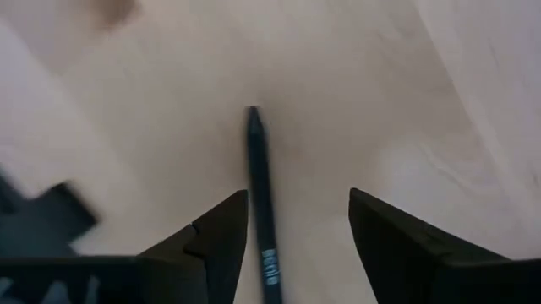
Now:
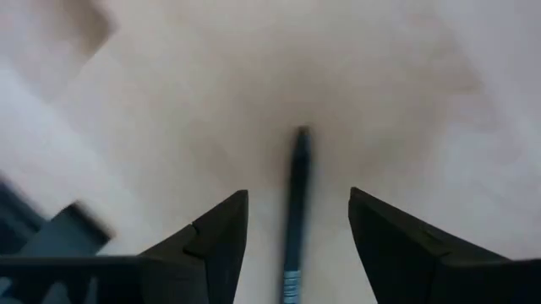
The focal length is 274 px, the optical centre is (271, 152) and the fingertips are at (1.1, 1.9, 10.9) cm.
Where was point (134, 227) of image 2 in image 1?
[122, 212]
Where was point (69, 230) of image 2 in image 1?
[58, 210]
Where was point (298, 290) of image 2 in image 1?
[277, 270]
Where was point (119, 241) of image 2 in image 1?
[107, 225]
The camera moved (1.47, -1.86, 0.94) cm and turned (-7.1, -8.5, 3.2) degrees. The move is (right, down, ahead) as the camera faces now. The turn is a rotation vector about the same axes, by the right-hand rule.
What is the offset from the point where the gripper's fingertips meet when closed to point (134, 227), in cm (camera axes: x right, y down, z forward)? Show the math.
In image 1: (122, 212)
Lens distortion: small
Corrected for the turn = (122, 212) rotated by (7.1, 8.5, -3.2) degrees = (176, 181)
Disparity in y = 181 - 227 = -46 px
Pixels from centre = 181 - 152 = 29 px
Depth = (focal length * move down - pixels from centre * move ahead) / disparity = (274 * (-1.86) - 29 * 0.94) / (-46) = (-509.64 - 27.26) / (-46) = -536.9 / (-46) = 11.7 cm
Right of the camera = (x - centre x) * depth / focal length = (134 - 271) * 11.7 / 274 = -5.8 cm
Down from the camera = (y - centre y) * depth / focal length = (227 - 152) * 11.7 / 274 = 3.2 cm
Offset = (right, down, depth) - fingertips = (-5.8, 3.2, 11.7) - (1.1, 1.9, 10.9) = (-6.9, 1.3, 0.8) cm
Would closing now pinch that exact spot? no
